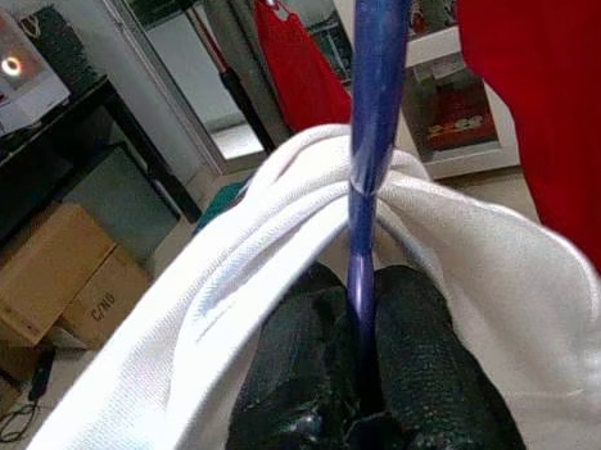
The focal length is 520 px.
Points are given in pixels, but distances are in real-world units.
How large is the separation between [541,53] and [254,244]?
2.319 ft

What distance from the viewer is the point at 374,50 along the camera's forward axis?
0.065 metres

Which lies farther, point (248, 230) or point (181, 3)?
point (181, 3)

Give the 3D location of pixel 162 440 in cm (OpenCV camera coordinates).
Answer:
(-2.4, 3.7, 8.8)

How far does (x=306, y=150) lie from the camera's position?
12.3cm

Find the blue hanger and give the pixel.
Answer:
[367, 132]

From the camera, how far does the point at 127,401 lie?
0.094 meters

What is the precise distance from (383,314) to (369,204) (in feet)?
0.054

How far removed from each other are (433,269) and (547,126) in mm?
724

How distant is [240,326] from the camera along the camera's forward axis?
0.287 feet

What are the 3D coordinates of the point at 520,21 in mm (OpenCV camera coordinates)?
(290, -268, 678)

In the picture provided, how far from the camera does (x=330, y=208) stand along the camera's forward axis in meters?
0.098

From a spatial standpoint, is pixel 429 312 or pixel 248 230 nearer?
pixel 429 312

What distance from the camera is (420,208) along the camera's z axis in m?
0.109

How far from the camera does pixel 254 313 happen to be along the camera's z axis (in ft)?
0.285

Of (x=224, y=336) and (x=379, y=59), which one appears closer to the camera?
(x=379, y=59)

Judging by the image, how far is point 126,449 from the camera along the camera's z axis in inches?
3.57

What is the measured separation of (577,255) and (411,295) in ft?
0.205
